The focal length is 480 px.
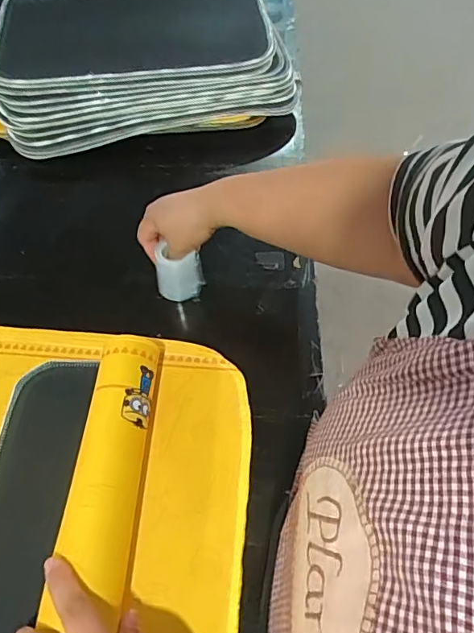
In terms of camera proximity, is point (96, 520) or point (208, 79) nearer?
point (96, 520)

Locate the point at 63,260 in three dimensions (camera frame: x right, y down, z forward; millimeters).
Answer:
(-247, -80, 664)

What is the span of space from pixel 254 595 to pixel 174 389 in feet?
0.678

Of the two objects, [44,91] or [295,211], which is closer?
[295,211]

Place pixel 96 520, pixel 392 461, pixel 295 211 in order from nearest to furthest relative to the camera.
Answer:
pixel 392 461 → pixel 96 520 → pixel 295 211

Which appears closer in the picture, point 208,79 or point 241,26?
point 208,79

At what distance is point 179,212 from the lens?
1.739ft

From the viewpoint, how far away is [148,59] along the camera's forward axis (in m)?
0.977

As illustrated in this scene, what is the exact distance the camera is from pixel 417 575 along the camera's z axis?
188 mm

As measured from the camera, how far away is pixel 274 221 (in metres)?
0.471

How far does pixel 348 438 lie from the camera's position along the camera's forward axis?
25.9 cm

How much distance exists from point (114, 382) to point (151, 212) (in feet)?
0.677

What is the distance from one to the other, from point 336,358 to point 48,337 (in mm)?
1213

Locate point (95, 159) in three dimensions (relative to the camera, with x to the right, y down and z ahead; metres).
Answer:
(-0.231, -0.257, 0.755)

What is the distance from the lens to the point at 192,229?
0.527 m

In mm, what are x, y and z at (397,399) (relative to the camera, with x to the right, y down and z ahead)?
(81, 42, 248)

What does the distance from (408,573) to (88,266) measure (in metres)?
0.570

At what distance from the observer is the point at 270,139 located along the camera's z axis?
816 mm

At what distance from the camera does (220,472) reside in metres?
0.476

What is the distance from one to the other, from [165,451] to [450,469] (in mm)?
337

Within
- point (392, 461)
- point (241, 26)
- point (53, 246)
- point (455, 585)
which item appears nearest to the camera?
point (455, 585)

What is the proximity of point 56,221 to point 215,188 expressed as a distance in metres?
0.315

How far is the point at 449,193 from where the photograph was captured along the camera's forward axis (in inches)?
11.67
